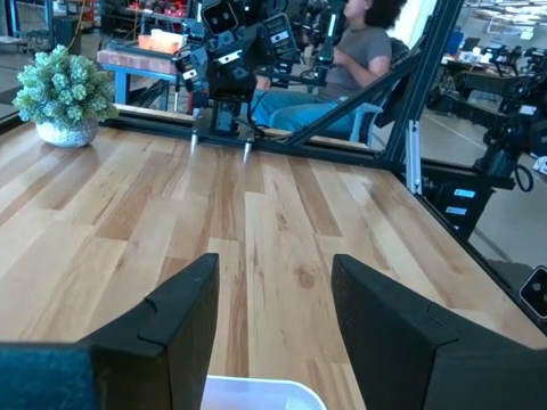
(1) What's the z-distance of the spot at (366, 235) from the camera?
Solution: 20.7 in
(2) Can you tell if the spot at (98, 196) is closer to the camera than the spot at (309, 336)? (yes/no)
Solution: no
(3) how far apart the spot at (97, 392) and the spot at (38, 38)
Solution: 277.3 in
(4) From the camera, how far is the spot at (38, 38)?
Solution: 215.3 in
(5) How far from the camera would you say the spot at (97, 392) is?
Solution: 1.4 in
